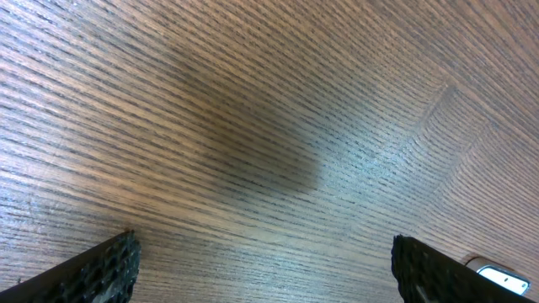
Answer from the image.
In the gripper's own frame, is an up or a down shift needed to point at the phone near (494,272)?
down

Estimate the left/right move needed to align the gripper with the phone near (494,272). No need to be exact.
right 6 inches

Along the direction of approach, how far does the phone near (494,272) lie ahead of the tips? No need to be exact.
2 inches

